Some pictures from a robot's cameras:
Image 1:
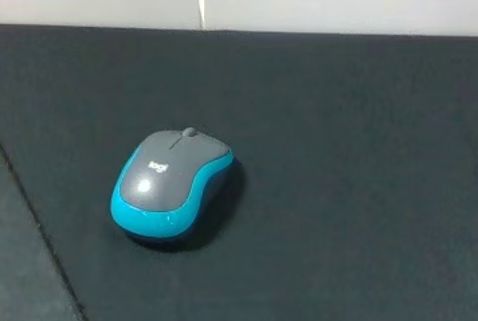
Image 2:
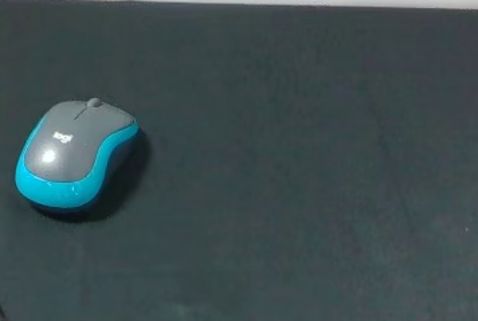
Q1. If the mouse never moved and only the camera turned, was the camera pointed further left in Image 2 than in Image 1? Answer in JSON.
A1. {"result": "no"}

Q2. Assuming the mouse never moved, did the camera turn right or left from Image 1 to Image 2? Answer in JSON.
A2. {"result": "right"}

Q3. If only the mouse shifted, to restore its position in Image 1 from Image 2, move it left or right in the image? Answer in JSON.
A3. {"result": "right"}

